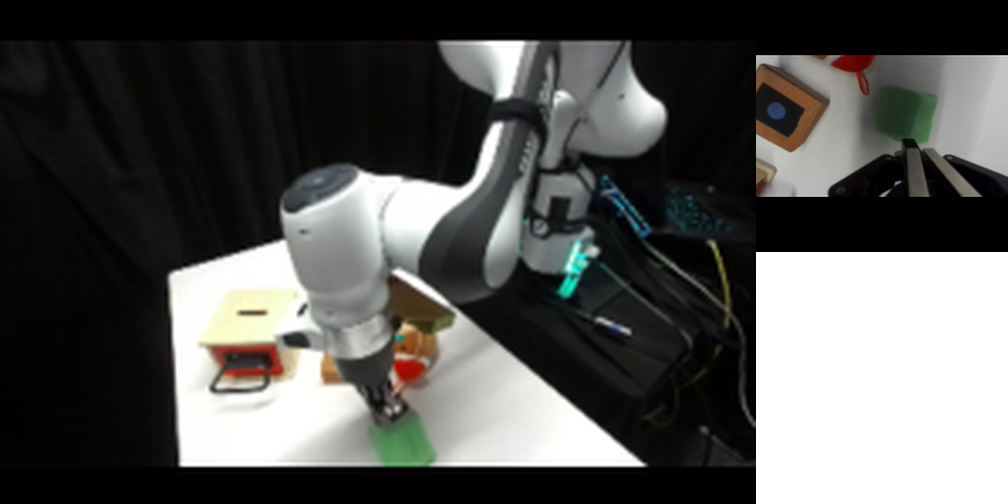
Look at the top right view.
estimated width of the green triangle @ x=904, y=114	0.092 m
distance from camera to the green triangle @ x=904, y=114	0.195 m
